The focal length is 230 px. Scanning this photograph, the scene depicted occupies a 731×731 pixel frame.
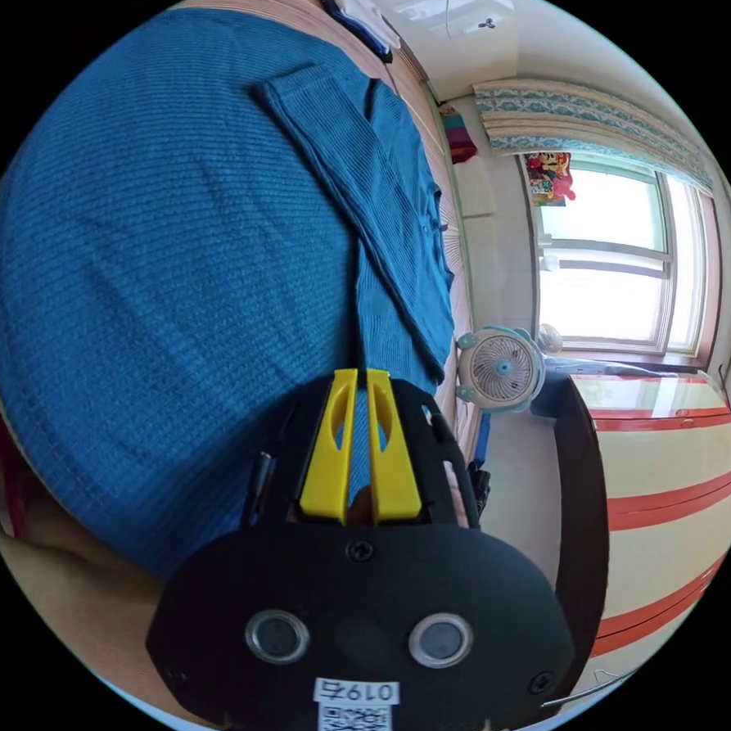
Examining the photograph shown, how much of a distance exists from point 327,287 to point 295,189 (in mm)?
134

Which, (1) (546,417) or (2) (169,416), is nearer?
(2) (169,416)

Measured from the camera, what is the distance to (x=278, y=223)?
0.696ft

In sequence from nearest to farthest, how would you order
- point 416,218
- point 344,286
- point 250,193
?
point 250,193 < point 344,286 < point 416,218

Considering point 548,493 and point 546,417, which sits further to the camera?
point 546,417

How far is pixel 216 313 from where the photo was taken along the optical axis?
0.167 meters

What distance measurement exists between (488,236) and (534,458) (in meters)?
2.569

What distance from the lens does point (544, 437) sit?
2.220 metres

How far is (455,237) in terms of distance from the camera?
1.471 meters

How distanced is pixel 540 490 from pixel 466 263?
252.7 cm

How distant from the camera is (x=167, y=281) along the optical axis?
12.9 cm

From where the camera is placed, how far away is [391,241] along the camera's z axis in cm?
42.3

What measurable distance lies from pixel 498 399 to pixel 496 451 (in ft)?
5.445

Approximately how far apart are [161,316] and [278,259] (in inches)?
5.20

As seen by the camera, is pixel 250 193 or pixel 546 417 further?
pixel 546 417

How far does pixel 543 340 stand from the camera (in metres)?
2.469

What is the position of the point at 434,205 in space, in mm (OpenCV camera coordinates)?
(266, -615, 741)

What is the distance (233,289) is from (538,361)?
146.6 centimetres

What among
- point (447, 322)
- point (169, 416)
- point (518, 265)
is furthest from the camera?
point (518, 265)

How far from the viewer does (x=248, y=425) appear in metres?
0.192

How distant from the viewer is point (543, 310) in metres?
2.547

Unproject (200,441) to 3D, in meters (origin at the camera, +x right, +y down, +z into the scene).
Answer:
(-0.134, 0.061, 0.152)

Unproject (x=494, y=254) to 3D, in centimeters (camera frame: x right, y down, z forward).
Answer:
(146.6, -127.4, 221.4)
